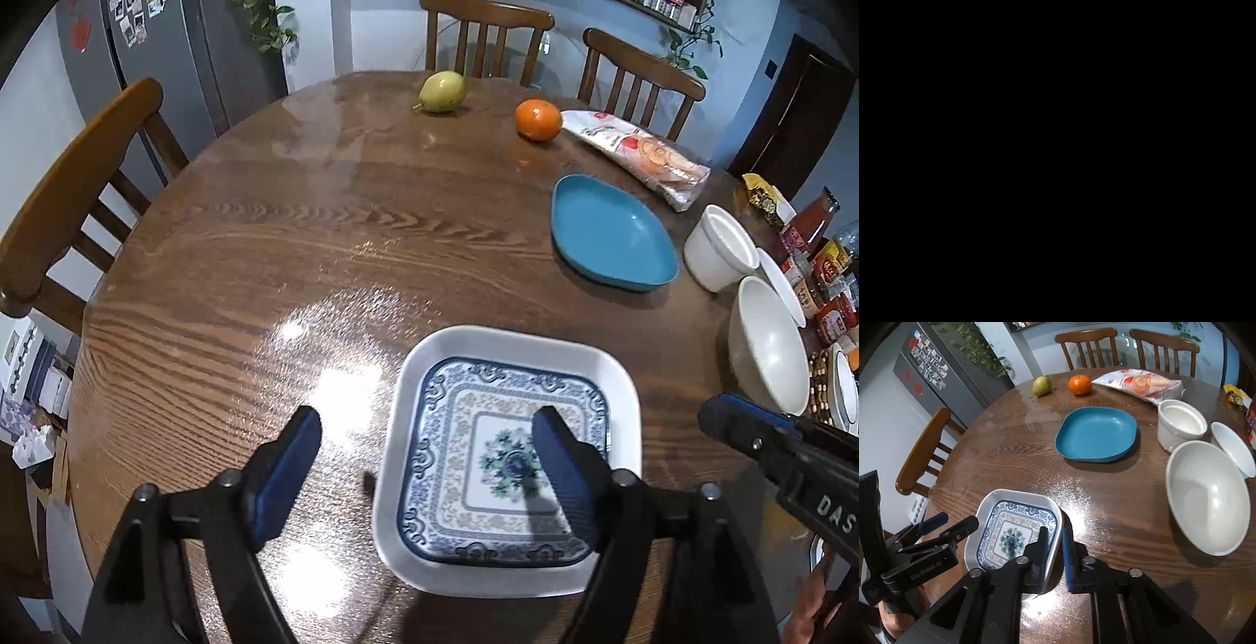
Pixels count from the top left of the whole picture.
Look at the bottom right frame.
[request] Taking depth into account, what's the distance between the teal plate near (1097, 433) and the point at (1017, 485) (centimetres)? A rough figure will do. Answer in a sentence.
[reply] The vector from the teal plate near (1097, 433) to the point at (1017, 485) has a length of 17 cm.
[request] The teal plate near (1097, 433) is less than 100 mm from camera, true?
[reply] no
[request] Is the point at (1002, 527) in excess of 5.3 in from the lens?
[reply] yes
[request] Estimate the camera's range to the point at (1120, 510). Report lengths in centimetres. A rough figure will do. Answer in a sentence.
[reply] From where the picture was taken, the point at (1120, 510) is about 19 cm away.
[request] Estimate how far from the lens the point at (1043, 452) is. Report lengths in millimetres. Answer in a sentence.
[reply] Seen from the camera, the point at (1043, 452) lies at a depth of 277 mm.
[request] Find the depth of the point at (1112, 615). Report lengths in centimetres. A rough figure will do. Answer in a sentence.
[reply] From where the picture was taken, the point at (1112, 615) is about 4 cm away.
